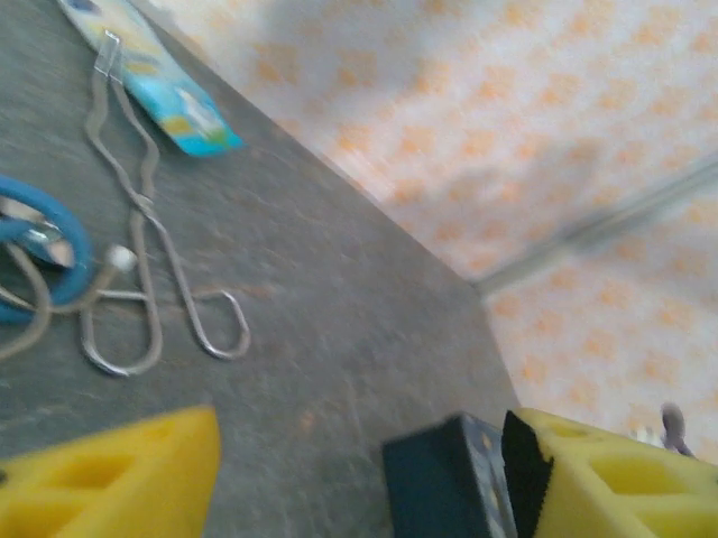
> What's the camera depth reading for the dark padlock at (449, 482)? Round it.
Approx. 31 cm
> how far between the dark padlock at (449, 482) and pixel (613, 45)
Round it.
Approx. 56 cm
> Tell me how far into the scene pixel (506, 376) sits, measured from the camera. Round it.
Approx. 77 cm
> For this image, is the camera closer to pixel (332, 25) or not, when compared with pixel (530, 379)? Yes or no?
Yes
> How far is pixel (276, 62) beyond pixel (58, 334) as seen from the camera? Round it.
Approx. 29 cm
> Estimate depth: pixel (613, 45). Round it.
Approx. 55 cm
> how about pixel (422, 323), is it farther than 39 cm from the camera
Yes or no?
Yes
